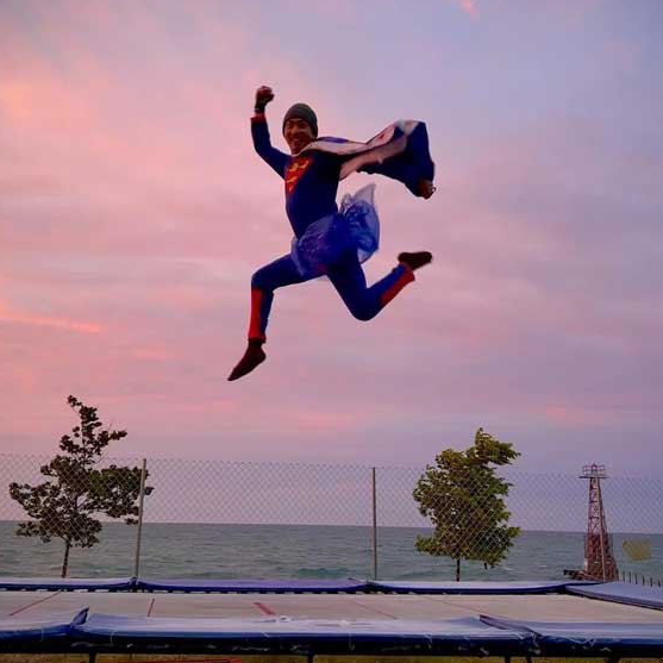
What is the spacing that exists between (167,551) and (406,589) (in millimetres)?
43348

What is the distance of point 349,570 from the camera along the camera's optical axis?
34.8 meters

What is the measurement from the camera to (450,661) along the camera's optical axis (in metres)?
6.48

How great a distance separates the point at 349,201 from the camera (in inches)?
140

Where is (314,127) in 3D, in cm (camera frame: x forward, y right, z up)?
(379, -9, 105)

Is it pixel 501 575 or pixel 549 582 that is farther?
pixel 501 575

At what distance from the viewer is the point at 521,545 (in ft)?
240

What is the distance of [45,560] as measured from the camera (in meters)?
34.6

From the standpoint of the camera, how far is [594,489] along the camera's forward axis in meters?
7.60

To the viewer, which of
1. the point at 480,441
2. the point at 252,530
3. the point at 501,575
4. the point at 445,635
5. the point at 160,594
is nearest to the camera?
the point at 445,635

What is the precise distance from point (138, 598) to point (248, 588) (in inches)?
40.9

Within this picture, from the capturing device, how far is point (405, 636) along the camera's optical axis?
2.92 m

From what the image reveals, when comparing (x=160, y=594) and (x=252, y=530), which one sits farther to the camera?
(x=252, y=530)

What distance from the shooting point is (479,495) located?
9.25 m

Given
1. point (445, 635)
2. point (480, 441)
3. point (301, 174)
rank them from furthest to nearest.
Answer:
point (480, 441) > point (301, 174) > point (445, 635)

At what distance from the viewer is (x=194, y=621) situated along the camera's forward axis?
312cm

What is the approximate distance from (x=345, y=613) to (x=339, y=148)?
244cm

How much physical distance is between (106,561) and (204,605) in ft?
114

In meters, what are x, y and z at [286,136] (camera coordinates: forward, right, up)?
(3.79, -0.23, 1.01)

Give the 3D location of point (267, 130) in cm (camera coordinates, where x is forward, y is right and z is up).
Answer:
(389, -34, 107)

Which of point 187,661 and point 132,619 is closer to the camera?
point 132,619

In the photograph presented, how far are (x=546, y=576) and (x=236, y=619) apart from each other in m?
37.9

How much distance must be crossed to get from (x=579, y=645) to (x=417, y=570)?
105 ft
